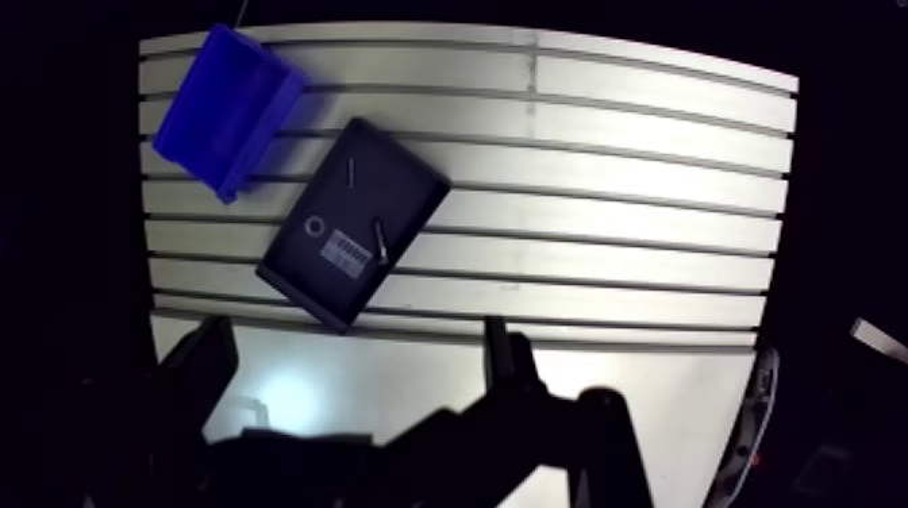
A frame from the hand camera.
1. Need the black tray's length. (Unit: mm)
My estimate is 209 mm.
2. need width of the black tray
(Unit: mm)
It measures about 129 mm.
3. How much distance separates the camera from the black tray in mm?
576 mm or so.
